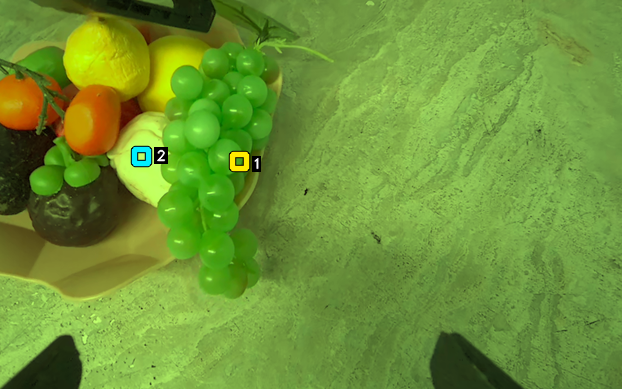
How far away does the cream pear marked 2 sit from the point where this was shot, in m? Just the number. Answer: 0.226
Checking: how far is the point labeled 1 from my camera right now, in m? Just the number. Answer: 0.192
